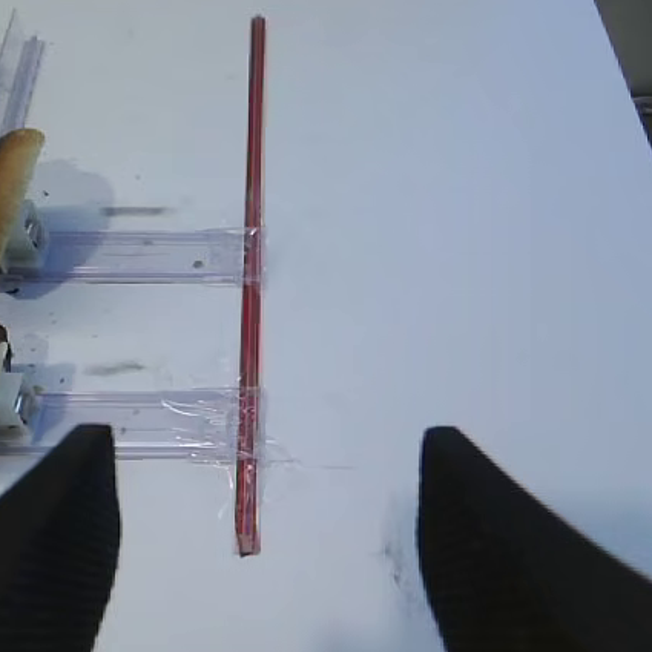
jaw tips to the red strip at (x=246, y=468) forward along the gripper's axis	8.7 inches.
